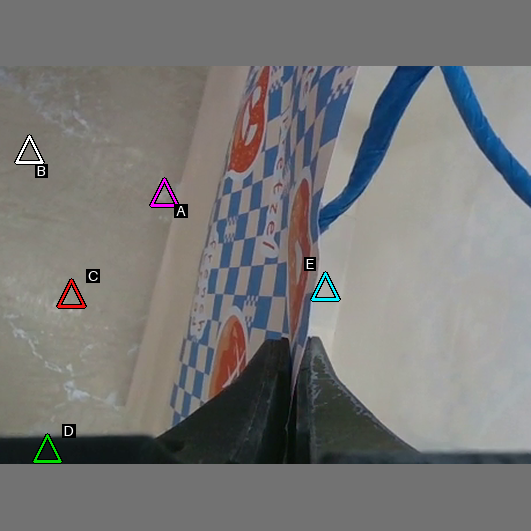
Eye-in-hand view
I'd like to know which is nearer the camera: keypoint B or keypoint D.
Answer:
keypoint D
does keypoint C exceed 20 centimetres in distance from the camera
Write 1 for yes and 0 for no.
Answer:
1
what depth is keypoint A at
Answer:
38.9 centimetres
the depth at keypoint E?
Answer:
36.8 centimetres
